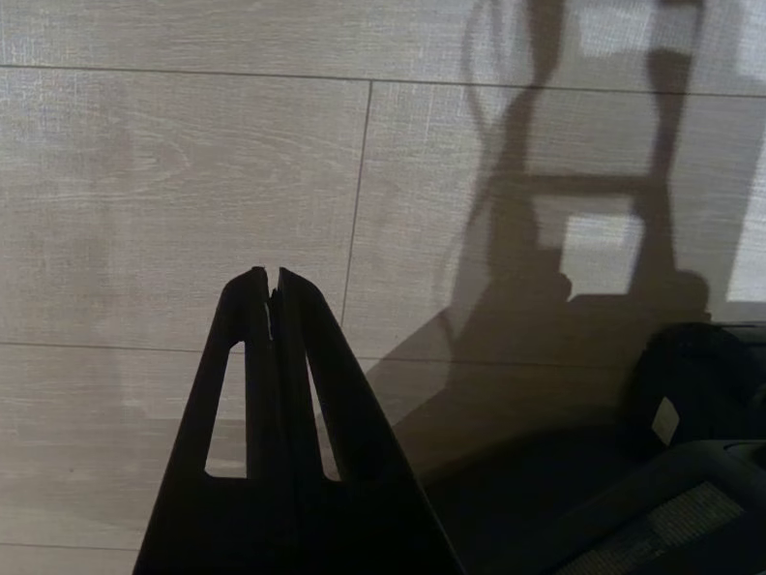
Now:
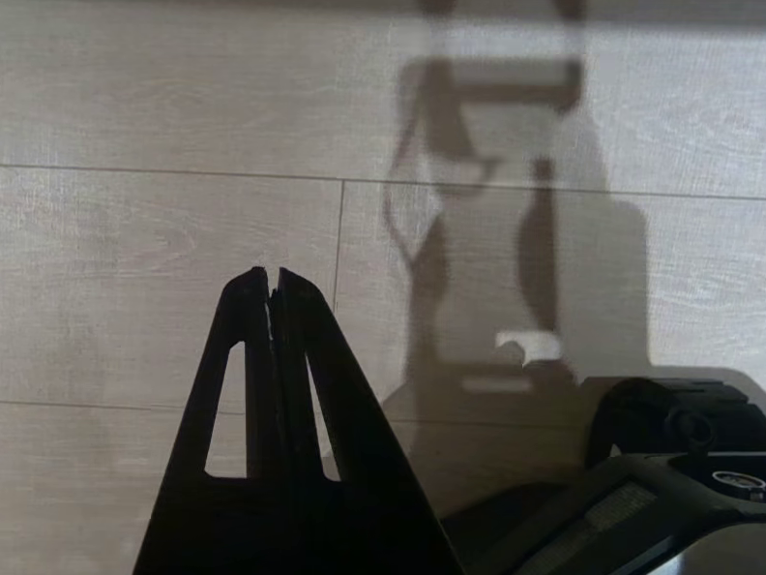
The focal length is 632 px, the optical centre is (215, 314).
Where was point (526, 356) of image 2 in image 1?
[573, 290]
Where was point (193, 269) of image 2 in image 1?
[188, 191]
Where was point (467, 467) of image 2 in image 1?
[492, 408]
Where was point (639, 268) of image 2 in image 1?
[722, 189]
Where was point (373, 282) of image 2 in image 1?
[402, 206]
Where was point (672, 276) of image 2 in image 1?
[760, 198]
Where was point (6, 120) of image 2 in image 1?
out of view
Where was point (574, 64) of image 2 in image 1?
out of view
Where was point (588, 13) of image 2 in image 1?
out of view
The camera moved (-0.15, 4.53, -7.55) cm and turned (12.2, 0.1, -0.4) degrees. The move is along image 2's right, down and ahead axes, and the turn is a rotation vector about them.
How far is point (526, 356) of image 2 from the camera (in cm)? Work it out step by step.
In image 1: (573, 290)
Lens distortion: small
Without the rotation = (573, 290) rotated by (-12.2, -0.1, 0.4) degrees = (577, 428)
Disparity in y = 428 - 356 = 72 px
Pixels from centre = 428 - 314 = 114 px
Depth = (focal length × move down - pixels from centre × move ahead) / disparity = (632 × 4.53 - 114 × (-7.55)) / 72 = (2862.96 - (-860.7)) / 72 = 3723.66 / 72 = 51.7 cm
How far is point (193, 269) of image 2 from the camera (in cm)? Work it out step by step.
In image 1: (188, 191)
Lens distortion: small
Without the rotation = (188, 191) rotated by (-12.2, -0.1, 0.4) degrees = (188, 327)
Disparity in y = 327 - 269 = 58 px
Pixels from centre = 327 - 314 = 13 px
Depth = (focal length × move down - pixels from centre × move ahead) / disparity = (632 × 4.53 - 13 × (-7.55)) / 58 = (2862.96 - (-98.15)) / 58 = 2961.11 / 58 = 51.1 cm
